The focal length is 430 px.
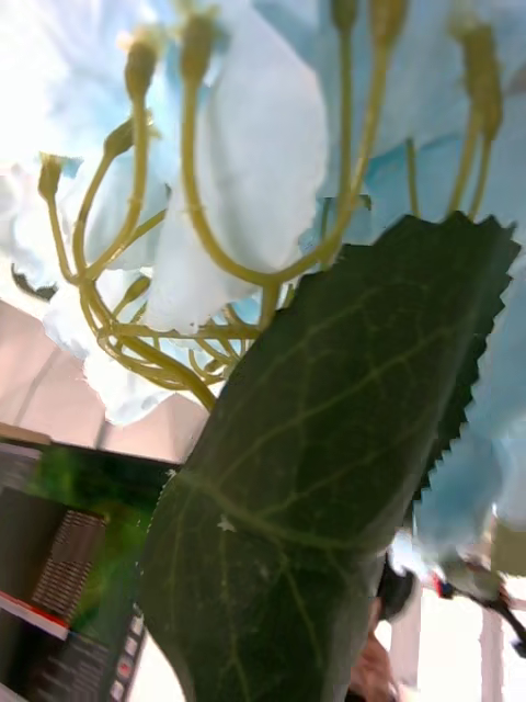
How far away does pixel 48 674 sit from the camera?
95.9cm

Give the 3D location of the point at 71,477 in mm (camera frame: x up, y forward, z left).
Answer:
(-353, 1209, 523)

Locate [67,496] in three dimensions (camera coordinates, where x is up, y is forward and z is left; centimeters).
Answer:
(-39.8, 118.3, 52.5)

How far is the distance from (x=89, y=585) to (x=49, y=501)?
0.289m

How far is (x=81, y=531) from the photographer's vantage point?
3.629 ft

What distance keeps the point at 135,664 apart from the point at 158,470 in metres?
0.407

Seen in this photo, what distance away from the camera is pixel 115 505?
1098 millimetres

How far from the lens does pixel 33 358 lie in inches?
75.27

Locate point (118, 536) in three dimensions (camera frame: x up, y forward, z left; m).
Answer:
(-0.452, 1.050, 0.339)

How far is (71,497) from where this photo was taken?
1173 millimetres

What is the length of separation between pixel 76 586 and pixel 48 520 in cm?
21.7

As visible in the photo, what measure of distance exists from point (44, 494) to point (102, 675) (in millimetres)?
507

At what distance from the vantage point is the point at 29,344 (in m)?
1.897

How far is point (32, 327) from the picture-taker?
1.911 meters

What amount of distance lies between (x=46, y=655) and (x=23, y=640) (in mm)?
90

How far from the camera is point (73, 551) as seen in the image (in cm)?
108.7

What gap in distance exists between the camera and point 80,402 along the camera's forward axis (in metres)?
2.112

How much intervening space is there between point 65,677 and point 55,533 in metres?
0.329
